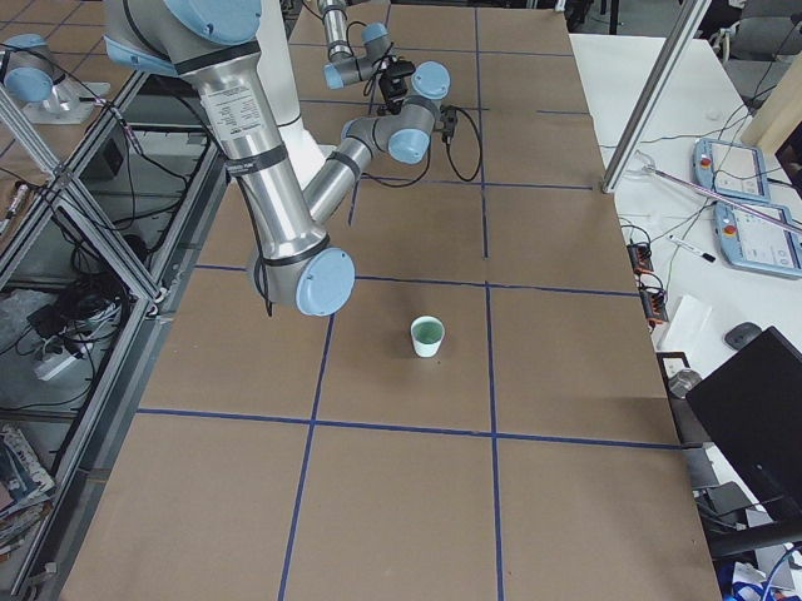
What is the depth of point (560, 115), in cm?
167.7
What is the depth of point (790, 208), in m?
1.545
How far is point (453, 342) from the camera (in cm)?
114.1
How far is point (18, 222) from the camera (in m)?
1.401
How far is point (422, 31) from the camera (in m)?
2.037
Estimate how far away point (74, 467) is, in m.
1.701
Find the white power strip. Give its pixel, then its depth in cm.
(45, 364), 186.7 cm
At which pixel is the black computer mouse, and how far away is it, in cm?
(742, 333), 122.4 cm
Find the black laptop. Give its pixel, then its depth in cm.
(751, 406), 82.7 cm
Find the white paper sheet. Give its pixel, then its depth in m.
(686, 331), 1.262 m
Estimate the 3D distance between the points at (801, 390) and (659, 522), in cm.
36.8
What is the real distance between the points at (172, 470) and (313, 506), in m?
0.310
